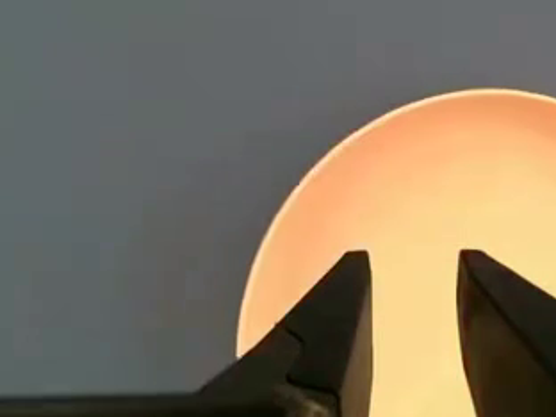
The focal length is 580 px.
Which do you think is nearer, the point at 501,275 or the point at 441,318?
the point at 501,275

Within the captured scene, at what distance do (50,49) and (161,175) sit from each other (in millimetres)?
58

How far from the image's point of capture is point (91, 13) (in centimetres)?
21.5

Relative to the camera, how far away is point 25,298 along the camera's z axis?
217 millimetres

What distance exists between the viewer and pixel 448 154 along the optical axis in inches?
8.57

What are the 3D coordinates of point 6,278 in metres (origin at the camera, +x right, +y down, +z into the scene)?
(-0.094, 0.024, 0.216)

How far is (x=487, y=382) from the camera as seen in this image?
84mm

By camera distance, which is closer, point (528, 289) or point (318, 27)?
point (528, 289)

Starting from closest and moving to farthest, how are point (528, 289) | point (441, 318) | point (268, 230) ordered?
point (528, 289), point (268, 230), point (441, 318)

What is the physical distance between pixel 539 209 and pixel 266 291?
11.5 centimetres

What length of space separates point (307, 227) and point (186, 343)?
0.063m

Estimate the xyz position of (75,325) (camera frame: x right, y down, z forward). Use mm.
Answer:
(-71, 42, 218)

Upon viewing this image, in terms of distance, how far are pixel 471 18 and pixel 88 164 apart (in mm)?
159

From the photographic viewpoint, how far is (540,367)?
6.4cm

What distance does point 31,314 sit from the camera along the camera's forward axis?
0.712 ft

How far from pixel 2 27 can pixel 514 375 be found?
206 millimetres

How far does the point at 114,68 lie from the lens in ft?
0.709

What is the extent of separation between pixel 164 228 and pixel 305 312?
0.147 meters

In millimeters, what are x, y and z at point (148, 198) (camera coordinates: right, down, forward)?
(-46, -4, 219)

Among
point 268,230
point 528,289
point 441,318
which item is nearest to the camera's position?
point 528,289

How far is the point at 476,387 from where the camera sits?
0.295 feet

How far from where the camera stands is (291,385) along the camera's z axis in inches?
2.39
